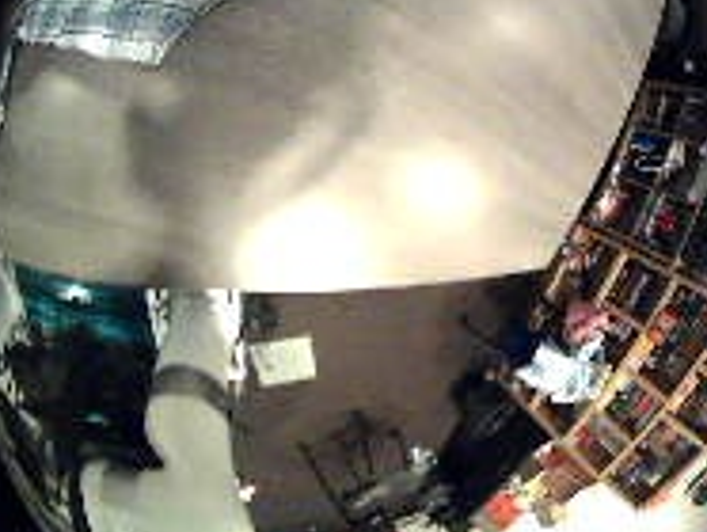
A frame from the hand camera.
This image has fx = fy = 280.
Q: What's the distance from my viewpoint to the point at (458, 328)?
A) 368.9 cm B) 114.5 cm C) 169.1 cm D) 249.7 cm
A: C) 169.1 cm
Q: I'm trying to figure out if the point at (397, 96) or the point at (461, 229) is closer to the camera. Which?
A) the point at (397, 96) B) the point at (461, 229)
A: A) the point at (397, 96)
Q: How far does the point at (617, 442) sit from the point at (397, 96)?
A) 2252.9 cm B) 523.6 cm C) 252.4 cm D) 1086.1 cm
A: C) 252.4 cm
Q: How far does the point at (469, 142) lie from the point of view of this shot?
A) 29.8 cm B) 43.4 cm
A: A) 29.8 cm
